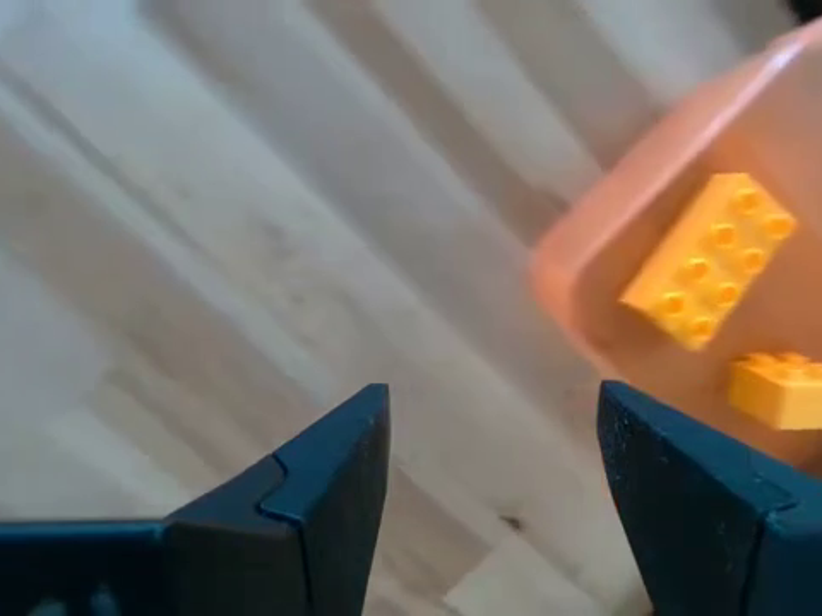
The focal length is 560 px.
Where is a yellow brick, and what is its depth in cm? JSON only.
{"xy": [708, 259], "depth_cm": 21.0}
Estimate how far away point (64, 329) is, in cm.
20.0
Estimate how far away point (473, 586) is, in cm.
25.3
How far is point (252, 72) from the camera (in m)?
0.194
